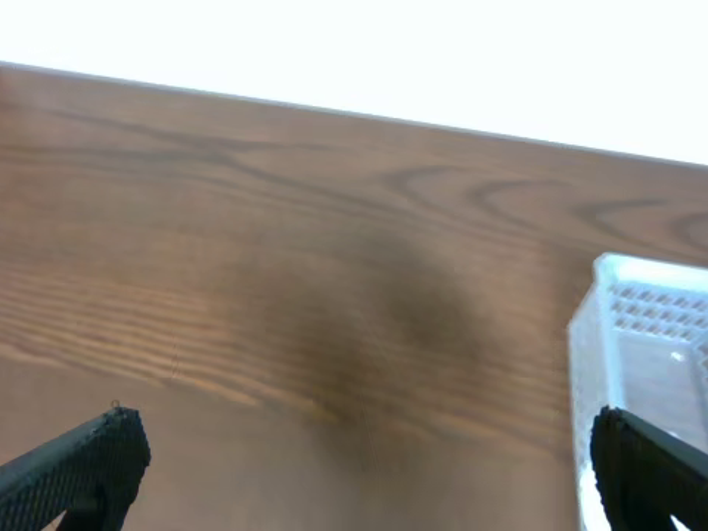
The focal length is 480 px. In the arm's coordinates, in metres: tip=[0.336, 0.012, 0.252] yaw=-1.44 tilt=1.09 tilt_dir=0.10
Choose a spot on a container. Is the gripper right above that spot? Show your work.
Container: at (689, 351)
Where the gripper would land: below the picture
Error right in the picture: about 0.293 m
Error up in the picture: about 0.153 m
Picture right, in the arm's axes = (cos(yaw), sin(yaw)) = (cos(-1.44), sin(-1.44)) = (0.130, -0.991)
Picture up, in the arm's axes = (-sin(yaw), cos(yaw)) = (0.991, 0.130)
Move = error right * picture right + error up * picture up = 0.293 * (0.130, -0.991) + 0.153 * (0.991, 0.130) = (0.190, -0.270) m
Target = tip + move = (0.336, 0.012) + (0.190, -0.270) = (0.526, -0.258) m
Distance to move = sqrt(0.190^2 + (-0.270)^2) = 0.330 m
Lined up (within 0.02 m)? 0.330 >= 0.02, so no
